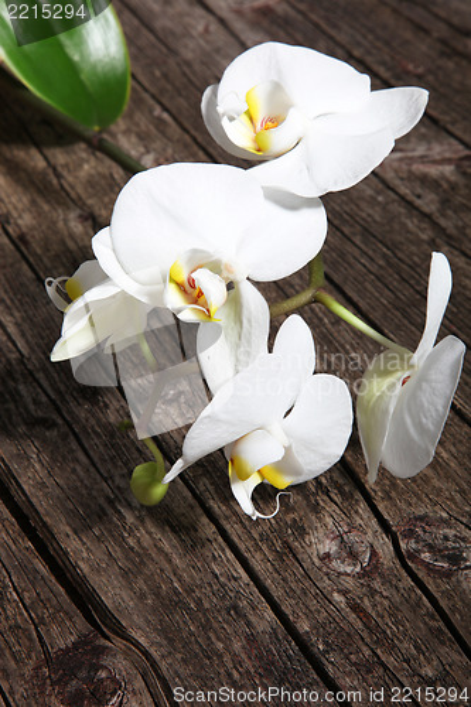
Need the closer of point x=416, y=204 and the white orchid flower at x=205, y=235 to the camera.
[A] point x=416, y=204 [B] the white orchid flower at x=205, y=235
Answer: B
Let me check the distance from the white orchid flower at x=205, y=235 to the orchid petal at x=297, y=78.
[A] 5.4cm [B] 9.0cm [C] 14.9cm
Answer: B
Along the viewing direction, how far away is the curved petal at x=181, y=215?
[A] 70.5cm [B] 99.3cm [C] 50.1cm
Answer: C
